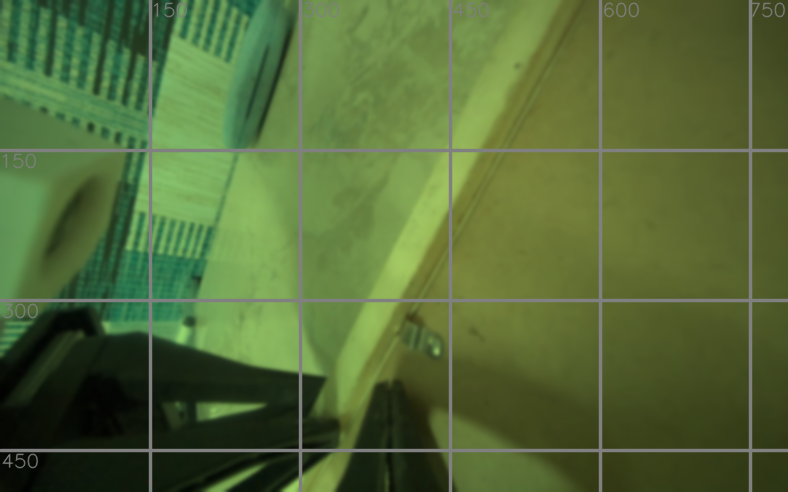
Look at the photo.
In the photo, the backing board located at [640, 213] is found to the right of the gripper.
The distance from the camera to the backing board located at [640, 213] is 6.1cm.
